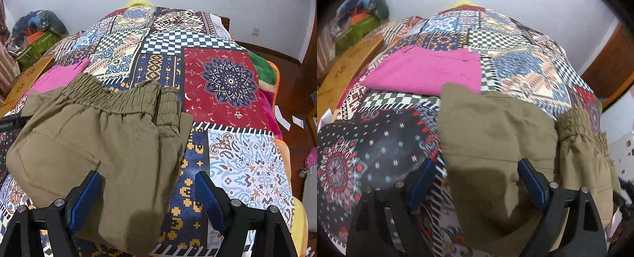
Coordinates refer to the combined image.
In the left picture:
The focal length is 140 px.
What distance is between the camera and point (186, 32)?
0.320m

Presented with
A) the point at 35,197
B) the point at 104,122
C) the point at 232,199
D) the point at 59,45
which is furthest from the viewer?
the point at 59,45

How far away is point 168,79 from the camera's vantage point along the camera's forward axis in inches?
9.48

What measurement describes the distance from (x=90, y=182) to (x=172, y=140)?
10.0 cm

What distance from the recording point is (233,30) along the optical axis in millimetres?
1183

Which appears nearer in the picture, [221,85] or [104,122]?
[104,122]

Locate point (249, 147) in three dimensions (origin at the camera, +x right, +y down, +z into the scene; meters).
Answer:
(0.130, 0.025, 0.174)

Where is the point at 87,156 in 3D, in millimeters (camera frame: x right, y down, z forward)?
(-70, 27, 130)

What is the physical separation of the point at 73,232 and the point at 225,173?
15.9cm

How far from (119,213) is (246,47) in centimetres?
193.9

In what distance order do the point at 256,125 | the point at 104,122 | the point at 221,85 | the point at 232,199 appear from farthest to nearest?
1. the point at 221,85
2. the point at 256,125
3. the point at 104,122
4. the point at 232,199

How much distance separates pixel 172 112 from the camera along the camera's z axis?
176 mm

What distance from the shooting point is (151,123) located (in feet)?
0.529

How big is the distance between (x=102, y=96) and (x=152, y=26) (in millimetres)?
343

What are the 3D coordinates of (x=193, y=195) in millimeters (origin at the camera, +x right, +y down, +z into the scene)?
(38, 72, 142)

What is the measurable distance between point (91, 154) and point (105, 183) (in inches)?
1.36

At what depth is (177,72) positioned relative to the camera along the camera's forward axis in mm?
247

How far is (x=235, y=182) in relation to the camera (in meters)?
0.143

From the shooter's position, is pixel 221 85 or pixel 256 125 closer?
pixel 256 125

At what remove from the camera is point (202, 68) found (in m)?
0.255

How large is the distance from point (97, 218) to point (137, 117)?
11.5 cm

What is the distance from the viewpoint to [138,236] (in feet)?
0.299
